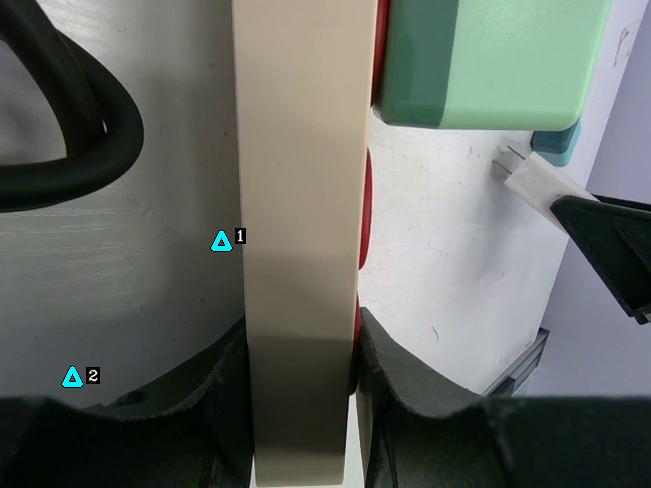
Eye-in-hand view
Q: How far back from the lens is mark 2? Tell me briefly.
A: Somewhere near 0.105 m.
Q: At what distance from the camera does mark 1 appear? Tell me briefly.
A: Mark 1 sits about 0.128 m away.
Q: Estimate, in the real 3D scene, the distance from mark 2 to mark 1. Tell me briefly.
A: I get 0.055 m.
